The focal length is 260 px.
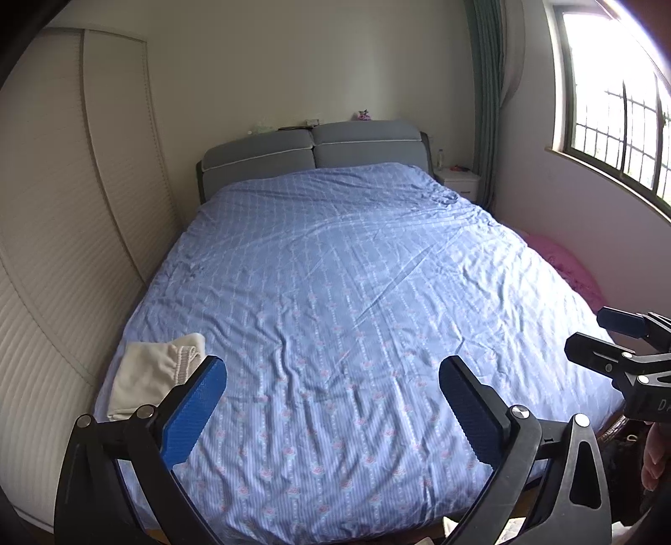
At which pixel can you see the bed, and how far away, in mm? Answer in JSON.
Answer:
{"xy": [336, 252], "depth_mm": 936}

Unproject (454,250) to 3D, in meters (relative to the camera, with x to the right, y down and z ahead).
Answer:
(0.460, -0.127, 0.896)

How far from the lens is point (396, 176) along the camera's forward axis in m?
1.53

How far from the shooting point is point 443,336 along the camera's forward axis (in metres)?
0.61

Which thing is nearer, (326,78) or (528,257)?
(528,257)

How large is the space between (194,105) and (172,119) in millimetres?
247

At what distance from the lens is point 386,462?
39.5 centimetres

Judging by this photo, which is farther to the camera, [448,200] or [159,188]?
[159,188]

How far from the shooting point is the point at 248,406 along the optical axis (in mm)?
508

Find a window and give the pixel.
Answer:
[608, 105]

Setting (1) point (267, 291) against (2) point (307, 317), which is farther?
(1) point (267, 291)

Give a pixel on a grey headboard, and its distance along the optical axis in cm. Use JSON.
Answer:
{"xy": [315, 151], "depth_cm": 173.1}

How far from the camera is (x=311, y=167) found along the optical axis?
1.74 meters

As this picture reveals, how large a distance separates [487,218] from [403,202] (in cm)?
45.8

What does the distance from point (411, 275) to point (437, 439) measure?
0.52 metres

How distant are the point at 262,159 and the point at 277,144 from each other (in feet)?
0.53

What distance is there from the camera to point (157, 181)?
5.624 ft

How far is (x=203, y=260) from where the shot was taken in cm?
101.4

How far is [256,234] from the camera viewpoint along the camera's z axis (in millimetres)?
1131

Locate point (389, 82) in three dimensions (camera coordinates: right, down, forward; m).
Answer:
(0.478, -1.690, 1.638)
